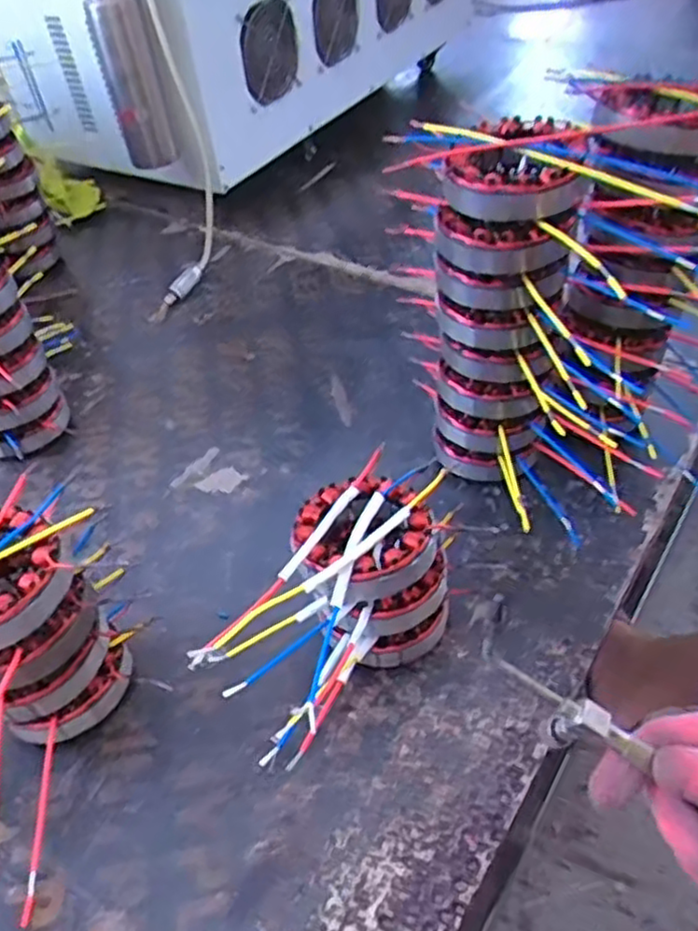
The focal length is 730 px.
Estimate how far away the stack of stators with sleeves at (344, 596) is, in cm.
45.5
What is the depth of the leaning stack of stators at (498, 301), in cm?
53.3
